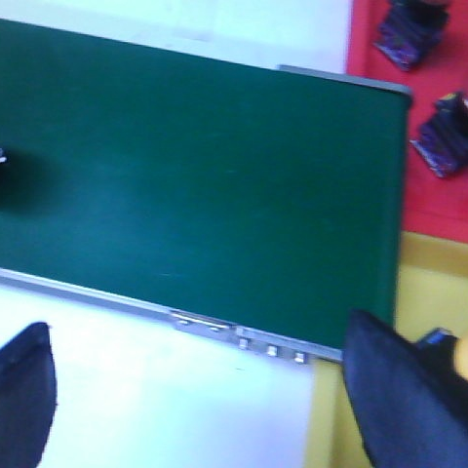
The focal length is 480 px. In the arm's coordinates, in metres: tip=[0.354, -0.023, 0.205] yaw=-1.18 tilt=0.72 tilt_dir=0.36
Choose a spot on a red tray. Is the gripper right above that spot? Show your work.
Red tray: at (465, 207)
Where the gripper would land: (199, 386)
Offset right in the image ≈ 0.183 m
Offset up in the image ≈ 0.112 m
Image right, in the arm's axes = (cos(yaw), sin(yaw)) = (cos(-1.18), sin(-1.18)) = (0.381, -0.925)
Image up, in the arm's axes = (-sin(yaw), cos(yaw)) = (0.925, 0.381)
Move = offset right · image right + offset up · image up = 0.183 · (0.381, -0.925) + 0.112 · (0.925, 0.381) = (0.173, -0.127) m
Target = tip + move = (0.354, -0.023) + (0.173, -0.127) = (0.527, -0.150) m
Length of the move = √(0.173² + (-0.127)²) = 0.215 m
Lined up (within 0.02 m)? 0.215 ≥ 0.02, so no
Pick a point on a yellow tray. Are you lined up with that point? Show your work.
Yellow tray: at (454, 285)
Where the gripper would land: (199, 386)
Offset right in the image ≈ 0.167 m
Offset up in the image ≈ 0.059 m
Image right, in the arm's axes = (cos(yaw), sin(yaw)) = (cos(-1.18), sin(-1.18)) = (0.381, -0.925)
Image up, in the arm's axes = (-sin(yaw), cos(yaw)) = (0.925, 0.381)
Move = offset right · image right + offset up · image up = 0.167 · (0.381, -0.925) + 0.059 · (0.925, 0.381) = (0.118, -0.132) m
Target = tip + move = (0.354, -0.023) + (0.118, -0.132) = (0.472, -0.155) m
Length of the move = √(0.118² + (-0.132)²) = 0.177 m
Lined up (within 0.02 m)? 0.177 ≥ 0.02, so no
